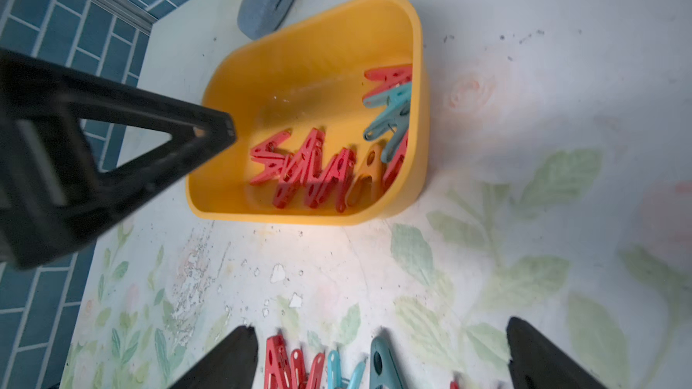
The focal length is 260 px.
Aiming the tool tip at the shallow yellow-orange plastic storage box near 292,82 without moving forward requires 4 inches left and 2 inches up.
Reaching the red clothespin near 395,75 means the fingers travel 1 inch right, 2 inches up and 8 inches forward.
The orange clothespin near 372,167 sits 6 inches from the gripper's fingertips.
